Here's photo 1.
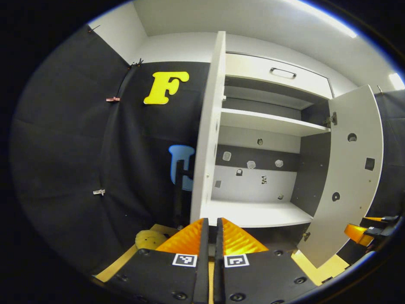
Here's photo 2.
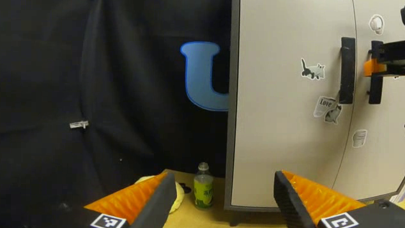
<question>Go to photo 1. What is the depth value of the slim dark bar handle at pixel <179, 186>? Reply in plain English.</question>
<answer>Looks like 844 mm.</answer>
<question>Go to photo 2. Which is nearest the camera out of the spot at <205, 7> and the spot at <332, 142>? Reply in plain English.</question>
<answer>Pretty sure it's the spot at <332, 142>.</answer>
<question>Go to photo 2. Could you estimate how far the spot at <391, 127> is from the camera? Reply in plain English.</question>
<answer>Depth: 326 mm.</answer>
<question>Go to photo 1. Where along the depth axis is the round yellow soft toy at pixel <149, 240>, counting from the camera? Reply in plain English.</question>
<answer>Roughly 547 mm.</answer>
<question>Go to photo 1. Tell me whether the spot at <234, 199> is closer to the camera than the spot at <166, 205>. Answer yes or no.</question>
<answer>yes</answer>
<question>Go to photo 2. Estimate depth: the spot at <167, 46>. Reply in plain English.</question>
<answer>806 mm.</answer>
